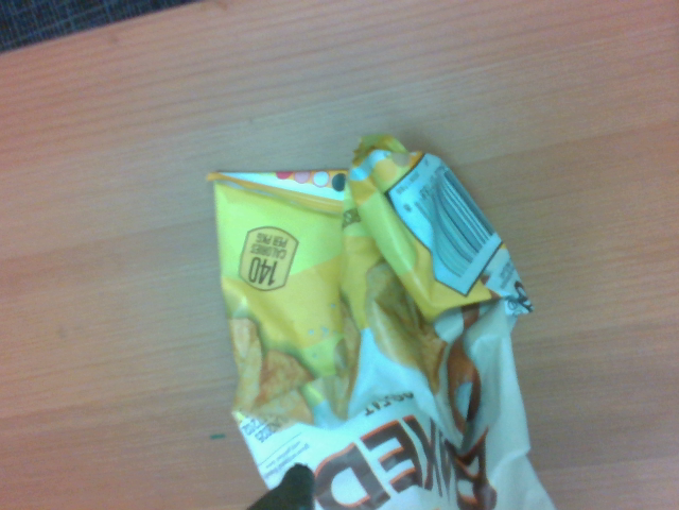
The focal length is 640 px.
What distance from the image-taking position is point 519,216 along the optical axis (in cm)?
19.8

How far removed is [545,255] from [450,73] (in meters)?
0.063

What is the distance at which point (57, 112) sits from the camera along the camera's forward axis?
21.4 centimetres

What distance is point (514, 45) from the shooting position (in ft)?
0.631

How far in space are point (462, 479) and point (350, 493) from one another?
0.193ft

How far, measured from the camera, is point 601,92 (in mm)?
191

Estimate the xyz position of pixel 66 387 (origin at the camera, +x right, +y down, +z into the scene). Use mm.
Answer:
(-96, 49, 228)

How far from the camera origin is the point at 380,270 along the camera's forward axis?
164mm

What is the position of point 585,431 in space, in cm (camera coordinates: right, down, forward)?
(7.7, 5.8, 20.4)

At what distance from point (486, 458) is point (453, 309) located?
1.44 inches

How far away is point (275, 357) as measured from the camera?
0.195 metres

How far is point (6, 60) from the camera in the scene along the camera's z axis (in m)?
0.214

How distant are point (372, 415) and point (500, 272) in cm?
5.9

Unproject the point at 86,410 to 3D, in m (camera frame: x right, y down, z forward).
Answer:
(-0.089, 0.057, 0.228)

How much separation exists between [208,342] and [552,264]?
115 mm

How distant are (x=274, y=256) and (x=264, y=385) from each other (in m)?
0.039

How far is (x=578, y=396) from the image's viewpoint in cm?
20.3

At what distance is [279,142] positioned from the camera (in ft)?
0.674
